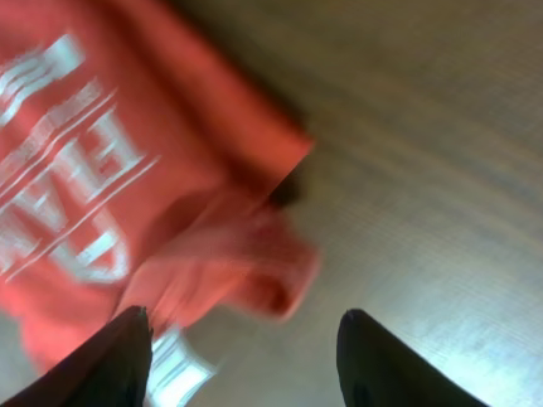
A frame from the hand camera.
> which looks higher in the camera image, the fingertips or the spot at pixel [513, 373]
the fingertips
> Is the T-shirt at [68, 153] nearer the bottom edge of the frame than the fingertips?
no
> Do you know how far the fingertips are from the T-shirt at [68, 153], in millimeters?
114 millimeters
